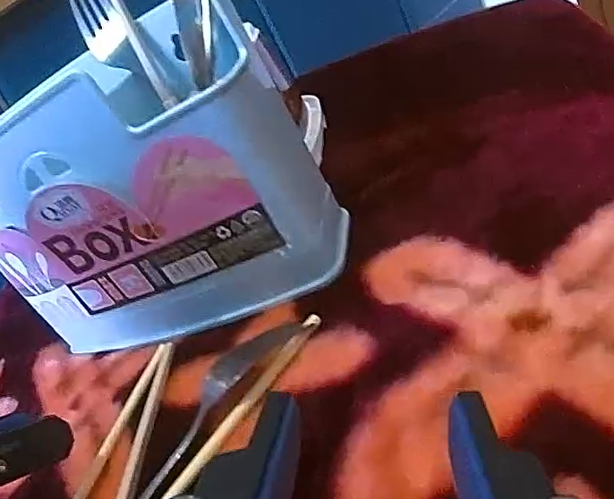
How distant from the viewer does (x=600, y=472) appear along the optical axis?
0.408 feet

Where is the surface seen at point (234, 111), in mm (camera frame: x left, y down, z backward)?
(30, -55, -215)

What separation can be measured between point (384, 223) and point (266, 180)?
71mm

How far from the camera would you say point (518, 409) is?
0.154m

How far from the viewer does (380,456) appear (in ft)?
0.544

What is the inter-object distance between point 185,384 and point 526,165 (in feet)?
0.636

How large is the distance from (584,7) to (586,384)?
1498 millimetres

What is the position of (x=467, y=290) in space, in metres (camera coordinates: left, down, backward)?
(-0.063, 0.016, -0.210)

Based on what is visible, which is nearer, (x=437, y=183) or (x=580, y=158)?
(x=580, y=158)

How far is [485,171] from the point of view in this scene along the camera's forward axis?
10.49 inches

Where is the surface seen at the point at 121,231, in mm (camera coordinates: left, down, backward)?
(87, -9, -247)

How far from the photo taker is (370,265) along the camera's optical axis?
25.3 cm

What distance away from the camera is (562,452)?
135 mm

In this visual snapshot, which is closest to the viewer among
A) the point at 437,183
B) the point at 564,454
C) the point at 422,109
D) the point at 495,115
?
the point at 564,454

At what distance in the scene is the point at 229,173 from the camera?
0.746 feet

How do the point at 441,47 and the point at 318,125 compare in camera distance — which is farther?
the point at 441,47

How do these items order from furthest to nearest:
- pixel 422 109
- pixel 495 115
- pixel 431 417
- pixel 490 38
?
pixel 490 38 → pixel 422 109 → pixel 495 115 → pixel 431 417

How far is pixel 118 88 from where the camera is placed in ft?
0.815

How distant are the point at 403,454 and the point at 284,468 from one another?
74mm

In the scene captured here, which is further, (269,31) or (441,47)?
(269,31)

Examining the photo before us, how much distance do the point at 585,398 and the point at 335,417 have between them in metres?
0.087

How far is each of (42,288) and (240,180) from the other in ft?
0.467

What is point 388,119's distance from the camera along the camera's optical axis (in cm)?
35.6
